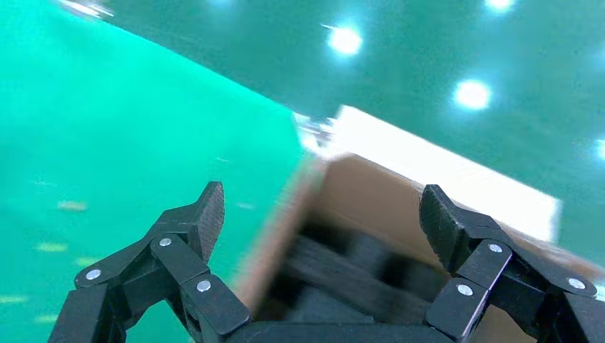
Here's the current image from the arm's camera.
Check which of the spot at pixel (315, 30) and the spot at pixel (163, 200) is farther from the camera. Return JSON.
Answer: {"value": "spot at pixel (315, 30)"}
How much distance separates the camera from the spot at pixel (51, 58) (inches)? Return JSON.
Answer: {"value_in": 20.5}
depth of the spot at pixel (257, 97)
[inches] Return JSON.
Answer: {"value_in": 20.8}
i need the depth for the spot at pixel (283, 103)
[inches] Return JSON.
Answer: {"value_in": 21.0}
